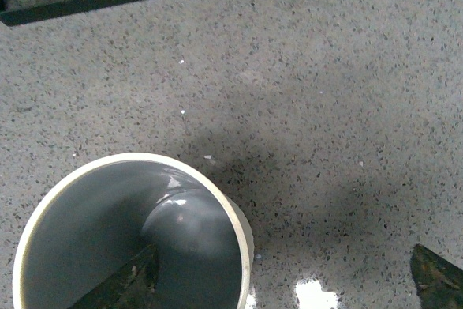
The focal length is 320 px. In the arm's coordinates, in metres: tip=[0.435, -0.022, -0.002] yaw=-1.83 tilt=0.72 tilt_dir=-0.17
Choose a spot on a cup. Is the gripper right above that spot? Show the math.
Cup: at (95, 217)
Spot straight below the gripper: (275, 248)
Offset right in the picture ~ -0.080 m
Offset up in the picture ~ 0.012 m
Picture right, in the arm's axes = (cos(yaw), sin(yaw)) = (cos(-1.83), sin(-1.83)) = (-0.256, -0.967)
Picture up, in the arm's axes = (-sin(yaw), cos(yaw)) = (0.967, -0.256)
Move = offset right * picture right + offset up * picture up = -0.080 * (-0.256, -0.967) + 0.012 * (0.967, -0.256) = (0.032, 0.074) m
New position = tip + move = (0.435, -0.022) + (0.032, 0.074) = (0.467, 0.052) m
Length of the move = sqrt(0.032**2 + 0.074**2) = 0.081 m
Lined up (within 0.02 m)? 0.081 >= 0.02, so no
